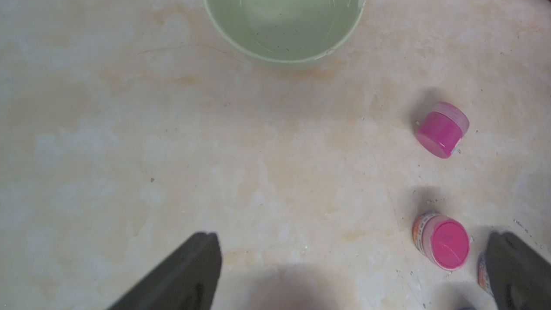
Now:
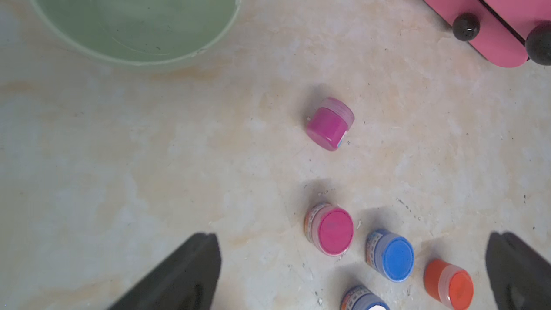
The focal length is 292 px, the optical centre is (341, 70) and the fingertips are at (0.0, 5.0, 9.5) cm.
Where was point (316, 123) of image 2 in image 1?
[428, 128]
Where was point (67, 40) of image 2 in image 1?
[228, 41]
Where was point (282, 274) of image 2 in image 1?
[391, 278]
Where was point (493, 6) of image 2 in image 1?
out of view
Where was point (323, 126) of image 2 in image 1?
[436, 131]
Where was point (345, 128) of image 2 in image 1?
[459, 135]
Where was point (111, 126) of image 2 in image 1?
[250, 117]
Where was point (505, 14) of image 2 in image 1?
out of view
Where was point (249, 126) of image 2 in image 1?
[361, 126]
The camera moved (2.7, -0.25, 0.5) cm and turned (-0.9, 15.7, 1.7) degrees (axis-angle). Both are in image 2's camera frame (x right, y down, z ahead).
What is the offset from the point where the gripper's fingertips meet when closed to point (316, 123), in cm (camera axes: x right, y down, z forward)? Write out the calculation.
Match in image 1: (428, 128)
Lens distortion: small
Without the rotation = (428, 128) rotated by (0.9, -15.7, -1.7) degrees = (347, 120)
Parallax in x = 347 − 316 = 31 px
Pixels from centre = 347 − 341 = 6 px
Depth = (focal length × move right − pixels from centre × move ahead) / parallax = (292 × 2.7 − 6 × 0.5) / 31 = (788.4 − 3) / 31 = 785.4 / 31 = 25.3 cm
Right of the camera ≈ -2.2 cm
Down from the camera ≈ 4.3 cm
From the fingertips = (right, down, depth) − fingertips = (-2.2, 4.3, 25.3) − (0.0, 5.0, 9.5) = (-2.2, -0.7, 15.8) cm
Would closing now pinch that exact spot? no
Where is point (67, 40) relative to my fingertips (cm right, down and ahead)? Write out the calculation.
Match in image 1: (228, 41)
Lens distortion: small
Without the rotation = (228, 41) rotated by (0.9, -15.7, -1.7) degrees = (121, 36)
Parallax in x = 121 − 67 = 54 px
Pixels from centre = 121 − 341 = -220 px
Depth = (focal length × move right − pixels from centre × move ahead) / parallax = (292 × 2.7 − (-220) × 0.5) / 54 = (788.4 − (-110)) / 54 = 898.4 / 54 = 16.6 cm
Right of the camera ≈ -15.7 cm
Down from the camera ≈ -1.6 cm
From the fingertips = (right, down, depth) − fingertips = (-15.7, -1.6, 16.6) − (0.0, 5.0, 9.5) = (-15.7, -6.6, 7.1) cm
Would closing now pinch that exact spot? no
